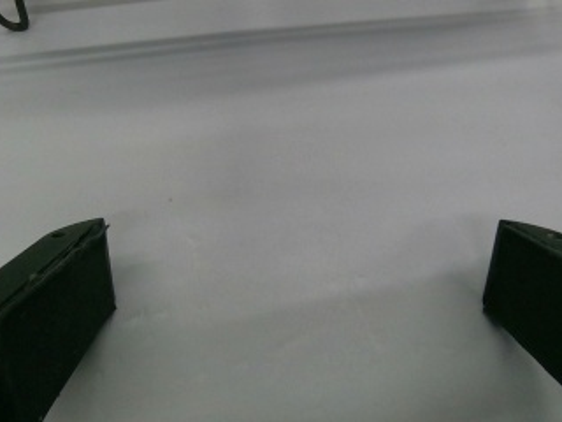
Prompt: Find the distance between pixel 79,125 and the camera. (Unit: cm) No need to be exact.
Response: Close to 11 cm.

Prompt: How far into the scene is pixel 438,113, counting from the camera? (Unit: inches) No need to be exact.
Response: Close to 5 in.

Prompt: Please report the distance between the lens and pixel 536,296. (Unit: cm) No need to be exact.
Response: Estimated at 7 cm.

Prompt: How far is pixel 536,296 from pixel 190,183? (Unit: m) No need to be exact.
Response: Looks like 0.08 m.

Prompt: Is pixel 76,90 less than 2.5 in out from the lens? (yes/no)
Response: No

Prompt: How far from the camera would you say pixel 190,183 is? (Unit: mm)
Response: Estimated at 106 mm.

